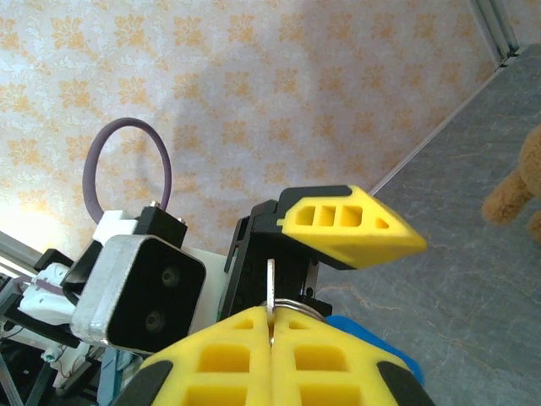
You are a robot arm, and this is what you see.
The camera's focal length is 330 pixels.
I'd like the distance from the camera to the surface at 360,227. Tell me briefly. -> Roughly 144 millimetres from the viewpoint.
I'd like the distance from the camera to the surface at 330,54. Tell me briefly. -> Roughly 643 millimetres from the viewpoint.
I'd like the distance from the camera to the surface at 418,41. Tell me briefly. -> Roughly 675 millimetres from the viewpoint.
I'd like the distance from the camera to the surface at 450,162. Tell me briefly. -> Roughly 601 millimetres from the viewpoint.
